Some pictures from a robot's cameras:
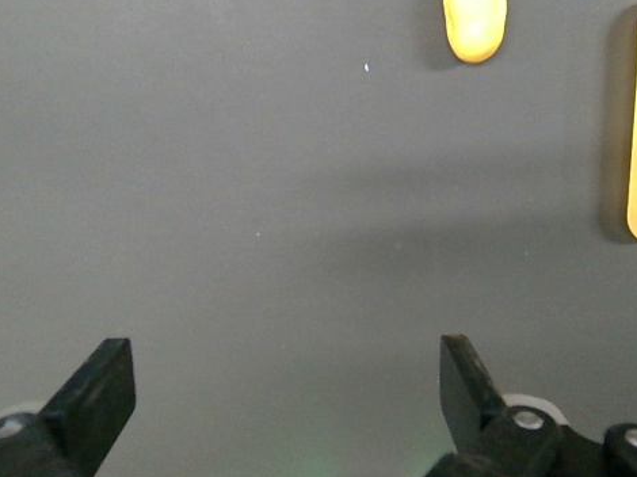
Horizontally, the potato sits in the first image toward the right.
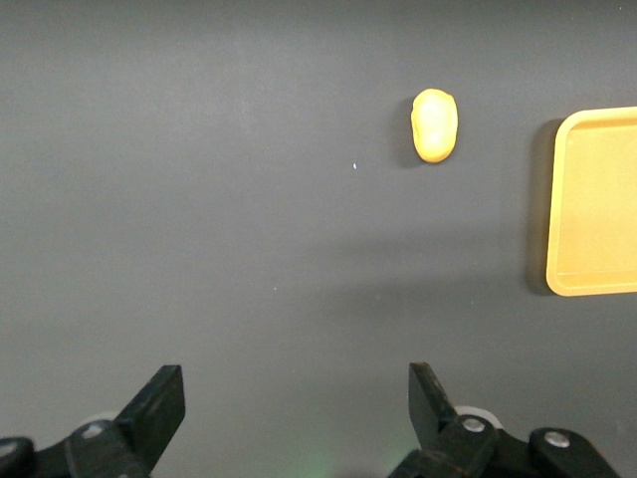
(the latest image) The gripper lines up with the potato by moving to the right.
